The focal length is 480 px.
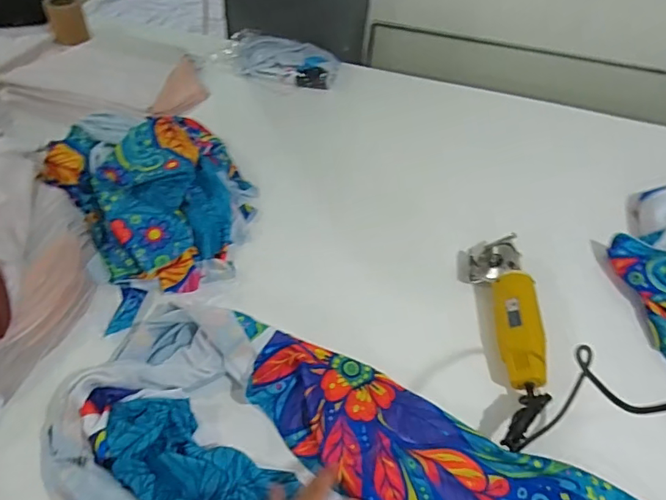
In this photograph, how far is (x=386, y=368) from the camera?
74.3 centimetres

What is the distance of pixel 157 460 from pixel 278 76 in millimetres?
891

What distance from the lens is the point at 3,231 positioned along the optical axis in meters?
0.668

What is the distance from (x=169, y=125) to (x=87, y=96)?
247 mm

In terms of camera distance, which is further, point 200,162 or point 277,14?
point 277,14

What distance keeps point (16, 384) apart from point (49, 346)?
0.062 meters

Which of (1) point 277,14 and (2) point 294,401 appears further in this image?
(1) point 277,14

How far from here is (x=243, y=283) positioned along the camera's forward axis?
77.4 cm

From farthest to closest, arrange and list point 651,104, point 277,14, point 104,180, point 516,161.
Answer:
point 651,104 → point 277,14 → point 516,161 → point 104,180

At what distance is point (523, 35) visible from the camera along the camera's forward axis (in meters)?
1.268

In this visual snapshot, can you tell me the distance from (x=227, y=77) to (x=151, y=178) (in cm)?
47.1

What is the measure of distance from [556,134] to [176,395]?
2.937ft

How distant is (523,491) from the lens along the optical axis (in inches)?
23.10

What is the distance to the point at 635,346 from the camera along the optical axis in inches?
29.31

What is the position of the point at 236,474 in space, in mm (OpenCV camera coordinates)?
(-111, 258, 550)

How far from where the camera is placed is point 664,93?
1.266 metres

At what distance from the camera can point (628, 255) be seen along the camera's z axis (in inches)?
31.46

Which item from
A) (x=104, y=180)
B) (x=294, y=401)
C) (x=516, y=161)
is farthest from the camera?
(x=516, y=161)

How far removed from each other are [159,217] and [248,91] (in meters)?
0.488

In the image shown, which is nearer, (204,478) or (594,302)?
(204,478)

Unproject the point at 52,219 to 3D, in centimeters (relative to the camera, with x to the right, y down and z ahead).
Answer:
(-42.3, -4.7, 72.3)

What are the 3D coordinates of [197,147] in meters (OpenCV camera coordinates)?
(-0.243, -0.185, 0.862)

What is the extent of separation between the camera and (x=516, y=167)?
966 mm
